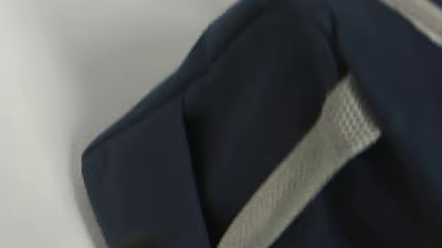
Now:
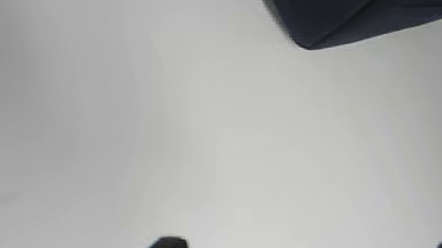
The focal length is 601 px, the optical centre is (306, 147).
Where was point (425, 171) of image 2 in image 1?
out of view
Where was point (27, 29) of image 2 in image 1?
out of view
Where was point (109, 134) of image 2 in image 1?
out of view
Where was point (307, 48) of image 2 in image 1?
out of view
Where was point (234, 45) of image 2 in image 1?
out of view
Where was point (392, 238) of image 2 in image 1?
out of view
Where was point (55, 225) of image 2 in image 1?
out of view
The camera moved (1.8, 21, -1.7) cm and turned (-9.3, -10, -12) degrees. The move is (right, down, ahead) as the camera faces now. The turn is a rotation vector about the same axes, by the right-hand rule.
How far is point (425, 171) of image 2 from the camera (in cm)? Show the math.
Match in image 1: out of view, so can't triangulate
Depth by eye ≈ 38.8 cm
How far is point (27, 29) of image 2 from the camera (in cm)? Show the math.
Match in image 1: out of view, so can't triangulate
Depth by eye ≈ 32.7 cm
